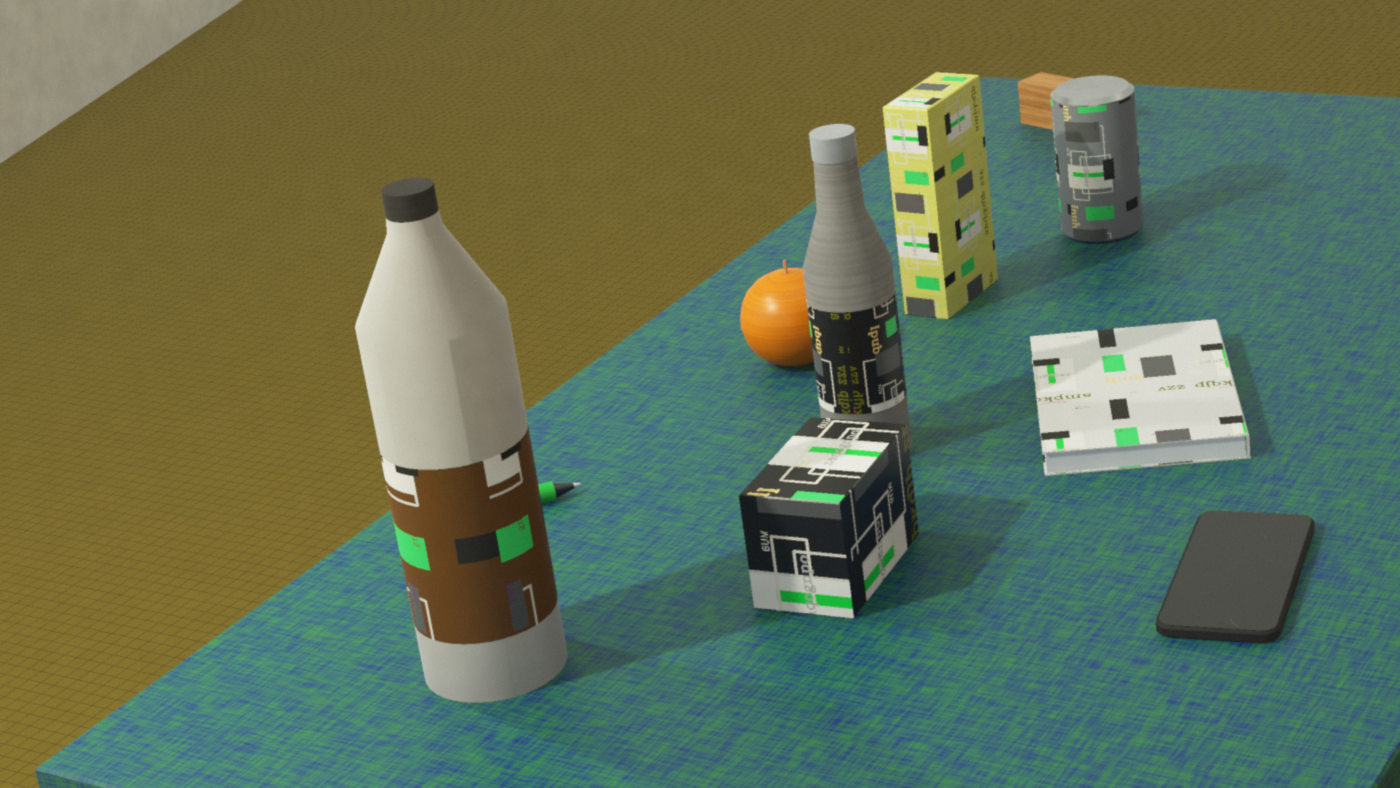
### Tell me how far it is between the box at (941, 194) and pixel (260, 385).
2.02 m.

### What's the distance from my viewpoint to the box at (941, 194)?
1.98 m.

### Are the camera and the phone at (1236, 577) less than 2 m apart? Write 1 for yes and 0 for no.
1

### Less than 0.9 m between the lens and pixel (360, 613)? Write 1 for yes and 0 for no.
0

